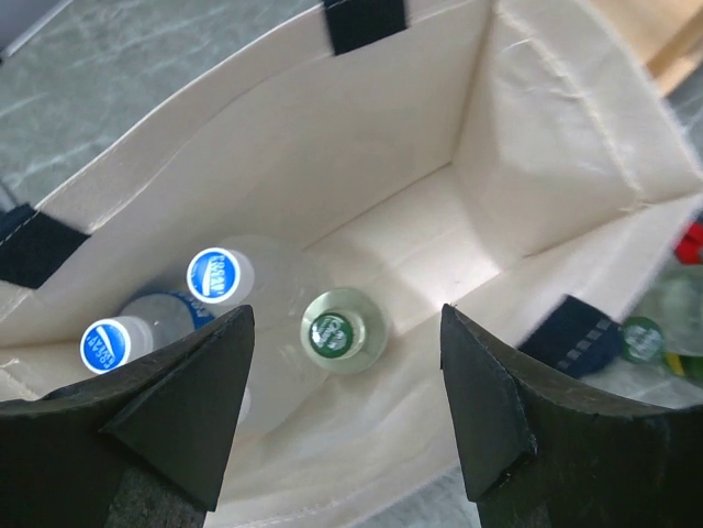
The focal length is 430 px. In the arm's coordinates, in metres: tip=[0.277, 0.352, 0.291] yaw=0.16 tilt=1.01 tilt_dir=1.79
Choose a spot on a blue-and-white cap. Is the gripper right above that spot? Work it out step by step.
Blue-and-white cap: pixel (221, 274)
Spot straight below the gripper: (377, 317)
Gap right in the picture ≈ -0.075 m
Gap up in the picture ≈ 0.021 m
Picture right, in the arm's axes = (cos(yaw), sin(yaw)) = (cos(0.16), sin(0.16)) = (0.987, 0.159)
Picture up, in the arm's axes = (-sin(yaw), cos(yaw)) = (-0.159, 0.987)
Move = gap right · picture right + gap up · picture up = -0.075 · (0.987, 0.159) + 0.021 · (-0.159, 0.987) = (-0.077, 0.009) m
Goal = tip + move = (0.277, 0.352) + (-0.077, 0.009) = (0.200, 0.361) m
Distance to move = √((-0.077)² + 0.009²) = 0.078 m
Lined up (within 0.02 m)? 0.078 ≥ 0.02, so no
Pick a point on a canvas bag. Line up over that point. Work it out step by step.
Canvas bag: pixel (487, 160)
Spot straight below the gripper: (377, 317)
Gap right in the picture ≈ 0.078 m
Gap up in the picture ≈ 0.109 m
Picture right, in the arm's axes = (cos(yaw), sin(yaw)) = (cos(0.16), sin(0.16)) = (0.987, 0.159)
Picture up, in the arm's axes = (-sin(yaw), cos(yaw)) = (-0.159, 0.987)
Move = gap right · picture right + gap up · picture up = 0.078 · (0.987, 0.159) + 0.109 · (-0.159, 0.987) = (0.060, 0.120) m
Goal = tip + move = (0.277, 0.352) + (0.060, 0.120) = (0.337, 0.472) m
Distance to move = √(0.060² + 0.120²) = 0.134 m
Already lined up (within 0.02 m)? 0.134 ≥ 0.02, so no
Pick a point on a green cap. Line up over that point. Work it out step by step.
Green cap: pixel (331, 330)
Spot straight below the gripper: (377, 317)
Gap right in the picture ≈ -0.024 m
Gap up in the picture ≈ -0.008 m
Picture right, in the arm's axes = (cos(yaw), sin(yaw)) = (cos(0.16), sin(0.16)) = (0.987, 0.159)
Picture up, in the arm's axes = (-sin(yaw), cos(yaw)) = (-0.159, 0.987)
Move = gap right · picture right + gap up · picture up = -0.024 · (0.987, 0.159) + (-0.008) · (-0.159, 0.987) = (-0.022, -0.012) m
Goal = tip + move = (0.277, 0.352) + (-0.022, -0.012) = (0.255, 0.340) m
Distance to move = √((-0.022)² + (-0.012)²) = 0.025 m
Already lined up (within 0.02 m)? 0.025 ≥ 0.02, so no
